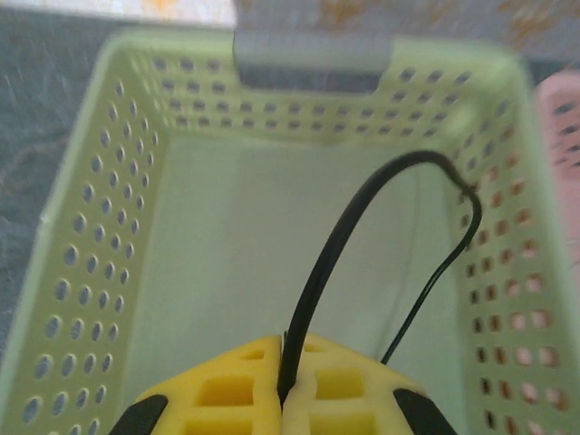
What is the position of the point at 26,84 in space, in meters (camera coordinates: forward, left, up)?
(0.268, 0.196, 0.101)

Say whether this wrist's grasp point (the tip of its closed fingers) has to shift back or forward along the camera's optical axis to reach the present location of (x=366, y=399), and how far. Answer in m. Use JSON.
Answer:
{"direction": "back", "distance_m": 0.033}

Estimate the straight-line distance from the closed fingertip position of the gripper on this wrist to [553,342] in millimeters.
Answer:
114

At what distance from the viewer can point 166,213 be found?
22.9cm

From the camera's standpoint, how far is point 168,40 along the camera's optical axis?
0.178 m

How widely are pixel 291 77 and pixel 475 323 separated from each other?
0.166 m

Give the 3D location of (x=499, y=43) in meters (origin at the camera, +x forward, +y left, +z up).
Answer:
(0.283, -0.172, 0.141)

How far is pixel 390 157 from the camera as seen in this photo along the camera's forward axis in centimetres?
24.5

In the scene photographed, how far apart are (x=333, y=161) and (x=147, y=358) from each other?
16.7 cm

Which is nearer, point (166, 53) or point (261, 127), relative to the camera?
point (166, 53)

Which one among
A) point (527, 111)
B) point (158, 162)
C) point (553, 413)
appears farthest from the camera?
point (158, 162)

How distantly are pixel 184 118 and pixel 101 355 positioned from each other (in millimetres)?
144

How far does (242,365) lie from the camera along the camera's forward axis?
0.072 m

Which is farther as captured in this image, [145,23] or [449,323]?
[145,23]

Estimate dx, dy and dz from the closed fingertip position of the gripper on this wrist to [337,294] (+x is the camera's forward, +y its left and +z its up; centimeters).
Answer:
(12.0, -3.0, -1.1)

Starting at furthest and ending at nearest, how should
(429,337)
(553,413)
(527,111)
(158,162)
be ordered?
1. (158,162)
2. (429,337)
3. (527,111)
4. (553,413)

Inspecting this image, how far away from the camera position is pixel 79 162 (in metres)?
0.155

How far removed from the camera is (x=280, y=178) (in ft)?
0.787

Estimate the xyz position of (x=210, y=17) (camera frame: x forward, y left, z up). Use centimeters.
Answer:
(28.9, 6.1, 16.4)

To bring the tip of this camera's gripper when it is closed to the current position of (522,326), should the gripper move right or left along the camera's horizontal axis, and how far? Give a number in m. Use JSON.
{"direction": "right", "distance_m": 0.103}

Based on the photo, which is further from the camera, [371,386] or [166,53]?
[166,53]

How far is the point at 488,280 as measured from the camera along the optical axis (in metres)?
0.182

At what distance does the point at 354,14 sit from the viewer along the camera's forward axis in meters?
0.272

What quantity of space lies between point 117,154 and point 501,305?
20.7 cm

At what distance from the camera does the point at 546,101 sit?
0.171 m

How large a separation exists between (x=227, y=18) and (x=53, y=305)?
9.84 inches

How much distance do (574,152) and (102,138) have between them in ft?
0.879
